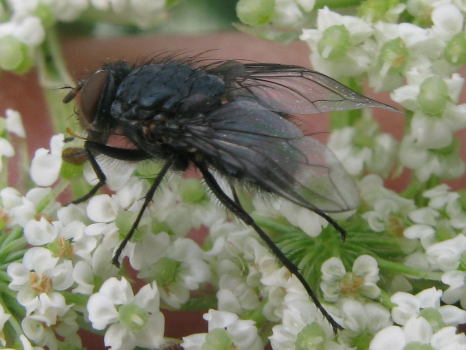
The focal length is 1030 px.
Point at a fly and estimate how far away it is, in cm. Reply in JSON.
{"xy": [221, 131], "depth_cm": 3.8}
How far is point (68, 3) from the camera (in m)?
0.052
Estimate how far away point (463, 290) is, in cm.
3.9
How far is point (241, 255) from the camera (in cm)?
4.2
